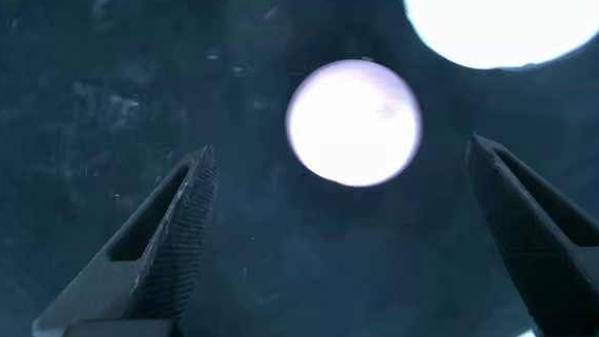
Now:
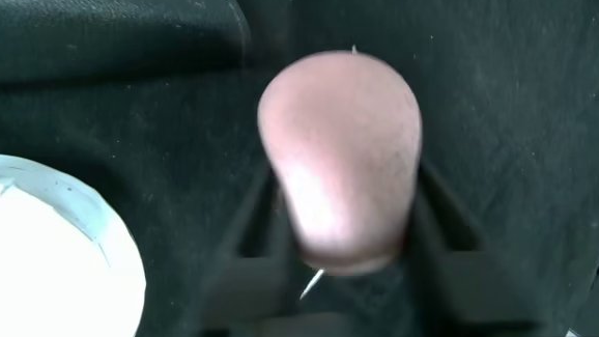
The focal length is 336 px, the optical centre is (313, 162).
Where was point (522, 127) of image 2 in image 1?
out of view
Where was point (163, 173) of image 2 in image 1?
out of view
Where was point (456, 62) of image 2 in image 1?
out of view
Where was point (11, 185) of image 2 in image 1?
out of view
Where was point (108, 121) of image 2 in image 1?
out of view
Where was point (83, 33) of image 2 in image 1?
out of view
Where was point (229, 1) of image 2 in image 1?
out of view
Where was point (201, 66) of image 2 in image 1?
out of view
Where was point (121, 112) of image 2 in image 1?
out of view
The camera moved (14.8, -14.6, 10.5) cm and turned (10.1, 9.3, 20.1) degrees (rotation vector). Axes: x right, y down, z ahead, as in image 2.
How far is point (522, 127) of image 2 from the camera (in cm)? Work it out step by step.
Match in image 1: out of view, so can't triangulate
Depth ≈ 20.8 cm
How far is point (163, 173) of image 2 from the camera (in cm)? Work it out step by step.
Match in image 1: out of view, so can't triangulate
Depth ≈ 13.1 cm
